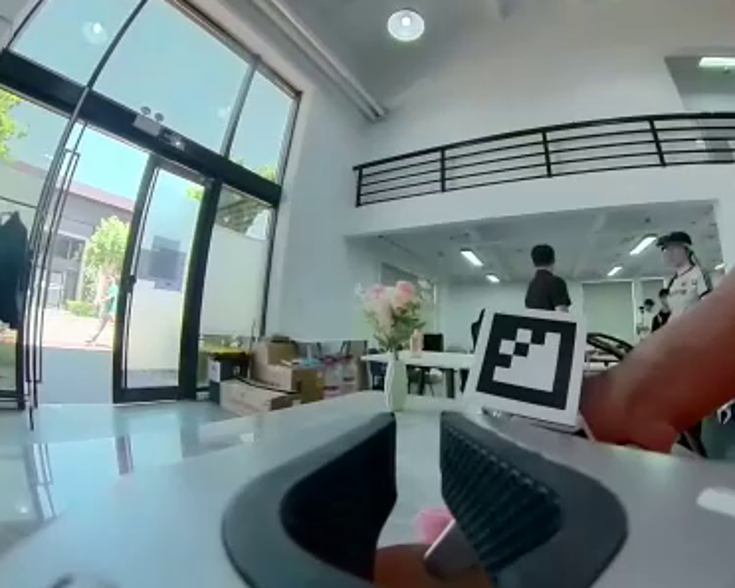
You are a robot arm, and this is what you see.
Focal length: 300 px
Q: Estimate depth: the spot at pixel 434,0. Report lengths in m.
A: roughly 3.492 m
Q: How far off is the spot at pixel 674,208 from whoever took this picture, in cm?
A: roughly 252.3 cm
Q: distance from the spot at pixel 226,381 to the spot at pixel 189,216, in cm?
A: roughly 182.4 cm
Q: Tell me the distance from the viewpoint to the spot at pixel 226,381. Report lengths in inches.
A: roughly 123.9 in
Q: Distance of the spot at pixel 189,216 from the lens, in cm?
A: roughly 309.2 cm
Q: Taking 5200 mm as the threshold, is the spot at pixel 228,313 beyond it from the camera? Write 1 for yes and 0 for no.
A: 0
